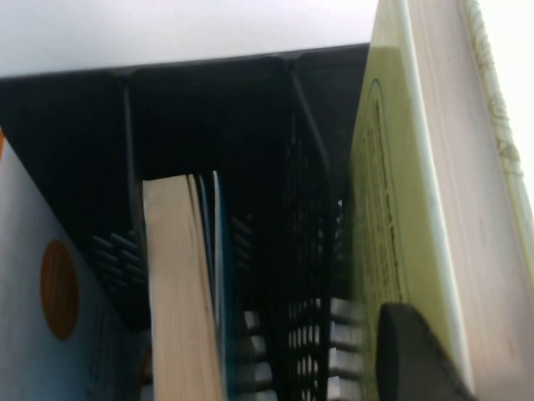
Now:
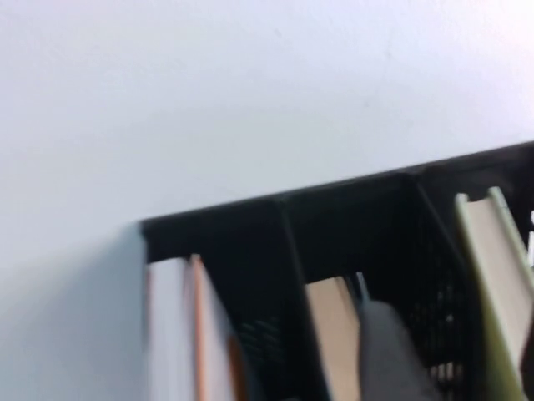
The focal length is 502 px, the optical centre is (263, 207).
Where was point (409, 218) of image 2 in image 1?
[283, 120]
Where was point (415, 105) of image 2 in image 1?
out of view
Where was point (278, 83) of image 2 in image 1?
out of view
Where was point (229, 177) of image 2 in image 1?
[55, 34]
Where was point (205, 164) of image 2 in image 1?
[19, 10]
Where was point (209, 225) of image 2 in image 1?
[26, 97]
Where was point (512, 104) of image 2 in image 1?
out of view
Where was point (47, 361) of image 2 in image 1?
out of view
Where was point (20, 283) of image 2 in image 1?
out of view
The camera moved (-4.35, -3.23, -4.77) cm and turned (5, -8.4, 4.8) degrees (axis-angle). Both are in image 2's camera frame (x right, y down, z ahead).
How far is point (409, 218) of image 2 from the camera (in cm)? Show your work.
Same point in image 1: (283, 120)
Lens distortion: small
With the camera's turn undone = (283, 120) rotated by (-5, 8.4, -4.8) degrees = (351, 159)
Shift in y = 159 − 218 = -59 px
Pixels from centre = 159 − 207 = -48 px
Depth = (focal length × move down − pixels from centre × move ahead) ÷ shift = (502 × (-3.23) − (-48) × (-4.77)) ÷ (-59) = (-1621.46 − 228.96) ÷ (-59) = -1850.42 ÷ (-59) = 31.4 cm
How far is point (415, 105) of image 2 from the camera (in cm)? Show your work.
Same point in image 1: out of view, so can't triangulate
Depth by eye ≈ 27.2 cm
